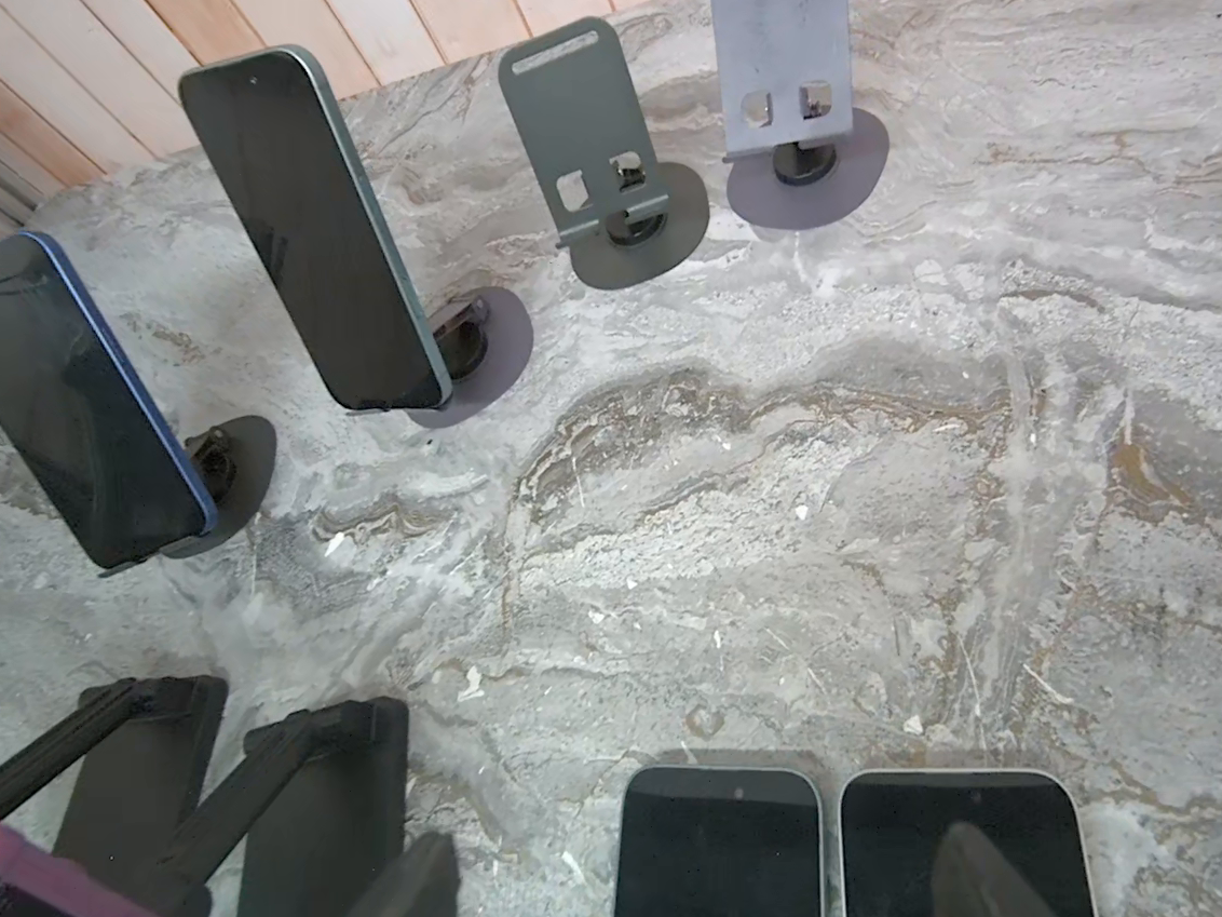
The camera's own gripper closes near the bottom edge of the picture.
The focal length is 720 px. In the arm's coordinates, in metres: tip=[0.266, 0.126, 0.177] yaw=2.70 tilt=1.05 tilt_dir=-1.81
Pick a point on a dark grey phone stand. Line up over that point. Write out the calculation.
Dark grey phone stand: at (625, 201)
Where the gripper would land: (875, 912)
Gap right in the image ~ -0.082 m
Gap up in the image ~ 0.279 m
Image right, in the arm's axes = (cos(yaw), sin(yaw)) = (cos(2.70), sin(2.70)) = (-0.904, 0.427)
Image up, in the arm's axes = (-sin(yaw), cos(yaw)) = (-0.427, -0.904)
Move = gap right * image right + gap up * image up = -0.082 * (-0.904, 0.427) + 0.279 * (-0.427, -0.904) = (-0.045, -0.287) m
New position = tip + move = (0.266, 0.126) + (-0.045, -0.287) = (0.221, -0.161) m
Distance to move = sqrt((-0.045)**2 + (-0.287)**2) = 0.291 m
Lined up before the move (within 0.02 m)? 0.291 >= 0.02, so no
